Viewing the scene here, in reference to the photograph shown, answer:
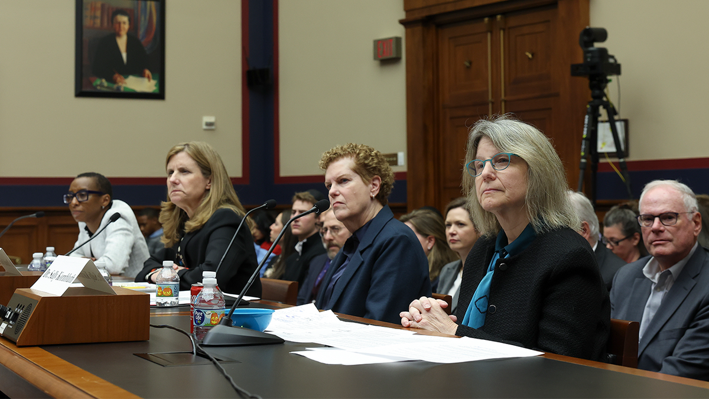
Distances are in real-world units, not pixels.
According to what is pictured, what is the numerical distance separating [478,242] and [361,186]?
696 mm

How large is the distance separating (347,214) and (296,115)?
4759mm

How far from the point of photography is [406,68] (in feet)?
21.2

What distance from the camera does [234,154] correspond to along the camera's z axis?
7.49 m

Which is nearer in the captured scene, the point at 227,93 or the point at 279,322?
the point at 279,322

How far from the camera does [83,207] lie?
4340 millimetres

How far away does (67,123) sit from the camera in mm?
6914

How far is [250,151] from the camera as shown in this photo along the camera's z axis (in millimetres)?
7527

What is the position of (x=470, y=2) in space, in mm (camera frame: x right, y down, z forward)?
(943, -1611, 5984)

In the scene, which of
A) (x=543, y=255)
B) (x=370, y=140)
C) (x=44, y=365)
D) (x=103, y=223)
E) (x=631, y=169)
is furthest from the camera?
(x=370, y=140)

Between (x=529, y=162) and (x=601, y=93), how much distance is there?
326 centimetres

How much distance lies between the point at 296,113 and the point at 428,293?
505cm

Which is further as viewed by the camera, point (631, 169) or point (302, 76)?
point (302, 76)

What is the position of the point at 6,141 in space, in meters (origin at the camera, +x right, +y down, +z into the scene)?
(-3.19, -0.53, 6.72)

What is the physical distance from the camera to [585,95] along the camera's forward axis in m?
5.45

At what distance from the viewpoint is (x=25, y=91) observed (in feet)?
22.3

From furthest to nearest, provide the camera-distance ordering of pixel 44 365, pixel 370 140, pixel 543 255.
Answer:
pixel 370 140
pixel 543 255
pixel 44 365

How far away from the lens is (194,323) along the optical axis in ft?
5.80

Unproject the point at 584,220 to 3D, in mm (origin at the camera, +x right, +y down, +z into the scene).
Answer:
(1024, 92, 3262)

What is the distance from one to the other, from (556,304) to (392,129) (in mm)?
4973

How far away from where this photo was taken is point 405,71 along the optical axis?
6.49 metres

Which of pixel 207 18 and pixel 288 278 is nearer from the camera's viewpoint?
pixel 288 278

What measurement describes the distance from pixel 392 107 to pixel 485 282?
4794 millimetres
